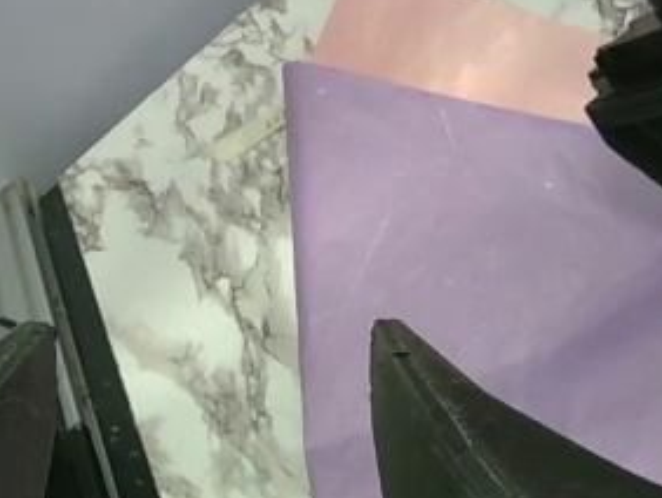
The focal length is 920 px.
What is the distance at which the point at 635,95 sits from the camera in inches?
13.73

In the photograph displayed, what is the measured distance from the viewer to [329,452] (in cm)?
47.3

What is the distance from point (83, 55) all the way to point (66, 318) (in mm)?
219

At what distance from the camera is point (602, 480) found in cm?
8.4

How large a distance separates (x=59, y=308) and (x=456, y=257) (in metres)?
0.314

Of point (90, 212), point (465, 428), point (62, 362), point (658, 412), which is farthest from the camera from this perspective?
point (90, 212)

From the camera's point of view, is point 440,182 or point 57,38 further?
point 57,38

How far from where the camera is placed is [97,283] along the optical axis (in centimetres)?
64.9

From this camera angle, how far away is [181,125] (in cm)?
69.0

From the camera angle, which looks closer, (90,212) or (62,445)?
(62,445)

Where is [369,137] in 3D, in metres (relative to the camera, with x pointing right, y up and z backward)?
(0.023, 0.069, -0.574)

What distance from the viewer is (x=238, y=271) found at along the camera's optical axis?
577 millimetres

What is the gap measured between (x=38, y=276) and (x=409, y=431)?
626 millimetres

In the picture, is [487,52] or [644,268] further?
[487,52]

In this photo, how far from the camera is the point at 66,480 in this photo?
1.791 ft

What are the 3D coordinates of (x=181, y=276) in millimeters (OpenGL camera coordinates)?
(-99, -18, -605)

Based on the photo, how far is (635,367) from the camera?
0.415 meters

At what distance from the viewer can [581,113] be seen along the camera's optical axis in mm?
498

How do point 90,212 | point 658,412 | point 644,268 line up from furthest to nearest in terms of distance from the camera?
1. point 90,212
2. point 644,268
3. point 658,412

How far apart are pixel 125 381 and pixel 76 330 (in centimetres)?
7.7

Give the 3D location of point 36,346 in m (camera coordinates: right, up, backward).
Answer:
(-0.042, -0.014, -0.130)

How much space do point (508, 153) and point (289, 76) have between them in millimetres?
180

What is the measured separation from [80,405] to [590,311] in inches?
13.02
